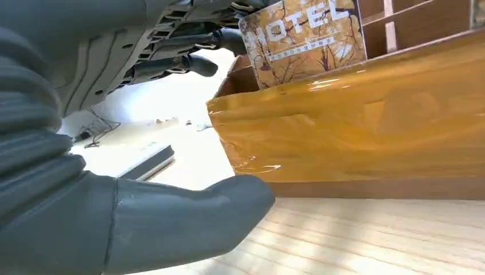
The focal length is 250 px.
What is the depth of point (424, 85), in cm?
9.3
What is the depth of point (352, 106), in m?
0.11
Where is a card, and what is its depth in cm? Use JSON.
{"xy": [302, 35], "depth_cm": 11.0}
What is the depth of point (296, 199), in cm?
15.5
